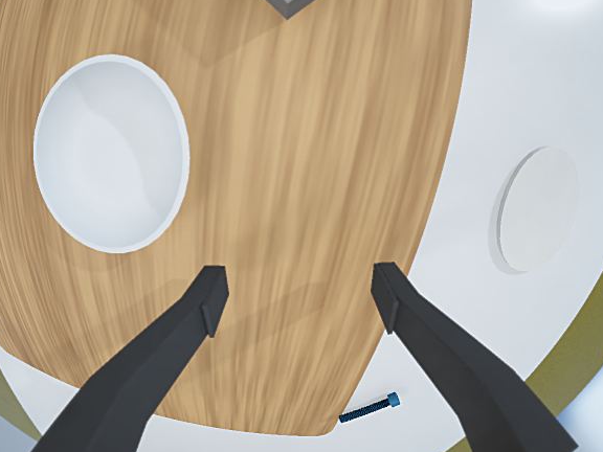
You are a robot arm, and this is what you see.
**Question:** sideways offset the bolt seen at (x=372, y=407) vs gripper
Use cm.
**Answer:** It's 6.0 centimeters right.

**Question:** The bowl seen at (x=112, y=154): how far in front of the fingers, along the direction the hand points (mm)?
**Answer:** About 7 millimeters, forward only.

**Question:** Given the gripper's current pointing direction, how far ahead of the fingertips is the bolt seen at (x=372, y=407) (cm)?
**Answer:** Roughly 1.7 centimeters ahead of the tips.

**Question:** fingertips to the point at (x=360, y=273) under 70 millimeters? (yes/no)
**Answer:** yes

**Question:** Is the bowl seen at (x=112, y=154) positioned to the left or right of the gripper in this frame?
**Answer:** Looks like left.

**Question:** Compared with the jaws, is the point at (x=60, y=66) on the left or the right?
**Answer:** Left, as far as I can tell.

